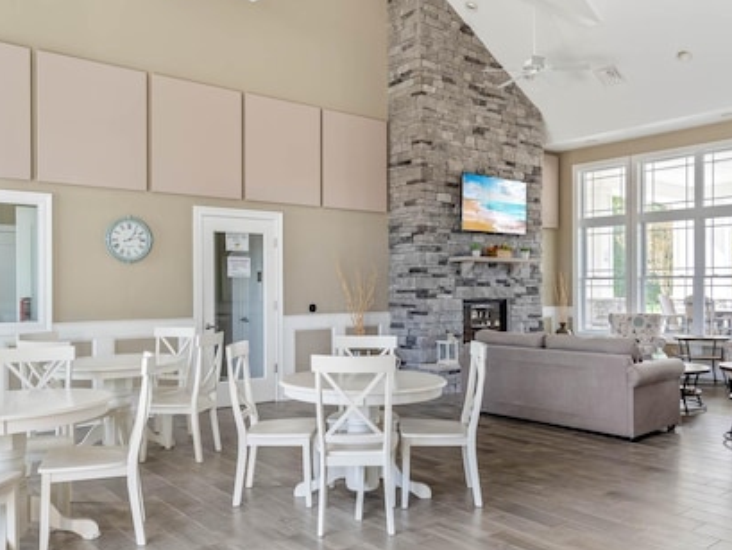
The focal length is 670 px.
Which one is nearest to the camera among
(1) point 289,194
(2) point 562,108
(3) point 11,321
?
(3) point 11,321

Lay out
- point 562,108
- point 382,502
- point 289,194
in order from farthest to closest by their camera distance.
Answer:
point 562,108 → point 289,194 → point 382,502

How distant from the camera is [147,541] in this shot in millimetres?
3465

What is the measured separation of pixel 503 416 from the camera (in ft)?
21.4

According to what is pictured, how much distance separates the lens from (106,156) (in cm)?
647

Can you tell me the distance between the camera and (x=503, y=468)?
477 cm

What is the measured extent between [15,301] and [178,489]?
2.76 metres

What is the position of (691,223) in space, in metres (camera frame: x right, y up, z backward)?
(4.72, 0.75, -9.60)

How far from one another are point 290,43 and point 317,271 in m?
2.59

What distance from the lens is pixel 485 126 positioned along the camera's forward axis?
29.7ft

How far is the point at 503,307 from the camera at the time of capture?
9141 mm

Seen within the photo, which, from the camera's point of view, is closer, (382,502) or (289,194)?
(382,502)

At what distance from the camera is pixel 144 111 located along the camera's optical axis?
22.0 feet

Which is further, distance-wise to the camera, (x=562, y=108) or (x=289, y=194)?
(x=562, y=108)

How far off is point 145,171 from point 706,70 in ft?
21.2

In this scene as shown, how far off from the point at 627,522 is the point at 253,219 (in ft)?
16.7

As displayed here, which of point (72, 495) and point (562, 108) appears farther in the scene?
point (562, 108)

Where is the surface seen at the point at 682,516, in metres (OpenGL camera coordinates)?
(1.82, -1.39, -3.73)

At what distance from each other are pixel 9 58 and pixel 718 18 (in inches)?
274

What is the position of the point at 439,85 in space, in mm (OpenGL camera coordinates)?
(919, 2352, -8469)

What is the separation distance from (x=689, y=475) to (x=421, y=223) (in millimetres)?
4495

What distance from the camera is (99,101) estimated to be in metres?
6.45

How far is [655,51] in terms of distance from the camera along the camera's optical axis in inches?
312
